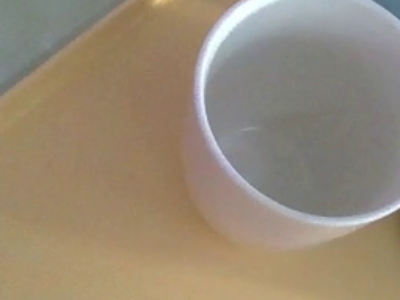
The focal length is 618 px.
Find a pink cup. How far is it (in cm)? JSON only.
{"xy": [309, 113], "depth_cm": 26.6}
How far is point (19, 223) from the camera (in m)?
0.250
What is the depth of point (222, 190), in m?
0.183
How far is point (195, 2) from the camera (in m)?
0.308
